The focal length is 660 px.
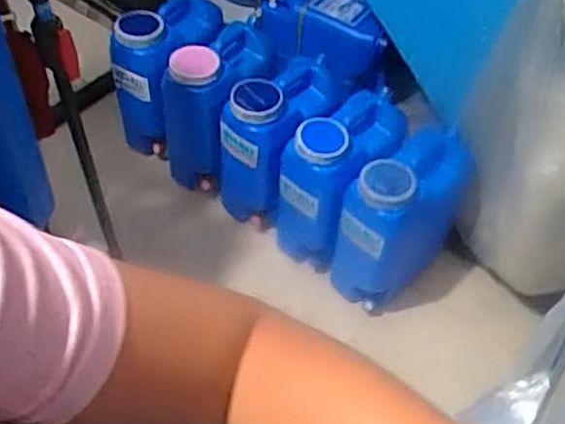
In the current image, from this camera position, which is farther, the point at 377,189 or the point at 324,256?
the point at 324,256

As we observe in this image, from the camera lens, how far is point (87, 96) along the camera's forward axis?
2165 millimetres

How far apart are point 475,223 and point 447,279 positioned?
20.9 cm

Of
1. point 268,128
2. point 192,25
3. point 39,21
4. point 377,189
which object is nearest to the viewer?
point 39,21

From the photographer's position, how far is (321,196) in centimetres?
154.1

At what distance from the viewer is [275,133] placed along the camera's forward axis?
159.1 centimetres

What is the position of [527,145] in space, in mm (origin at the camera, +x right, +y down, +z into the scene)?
(519, -142, 1390)

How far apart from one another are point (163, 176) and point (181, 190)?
81mm

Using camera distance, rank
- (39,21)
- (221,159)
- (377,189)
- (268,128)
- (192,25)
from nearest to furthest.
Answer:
(39,21) → (377,189) → (268,128) → (221,159) → (192,25)

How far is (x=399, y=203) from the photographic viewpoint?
54.43 inches

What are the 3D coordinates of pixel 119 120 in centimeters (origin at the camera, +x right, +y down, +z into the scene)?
(-49.6, -27.8, 203.9)

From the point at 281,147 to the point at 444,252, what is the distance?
56.7 centimetres

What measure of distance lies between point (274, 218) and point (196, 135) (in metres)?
0.300

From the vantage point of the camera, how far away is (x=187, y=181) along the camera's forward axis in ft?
6.382

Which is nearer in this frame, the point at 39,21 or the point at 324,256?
the point at 39,21

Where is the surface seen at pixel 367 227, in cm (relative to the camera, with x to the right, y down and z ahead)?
(18.7, 3.3, 145.1)

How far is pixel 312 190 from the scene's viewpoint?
5.065 ft

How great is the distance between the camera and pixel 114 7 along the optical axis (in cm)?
247.5

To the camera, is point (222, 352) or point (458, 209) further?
point (458, 209)

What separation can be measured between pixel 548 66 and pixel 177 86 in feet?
2.898

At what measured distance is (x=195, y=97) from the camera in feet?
5.474

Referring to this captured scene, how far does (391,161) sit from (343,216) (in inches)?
6.59

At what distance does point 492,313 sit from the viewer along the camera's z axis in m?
1.666
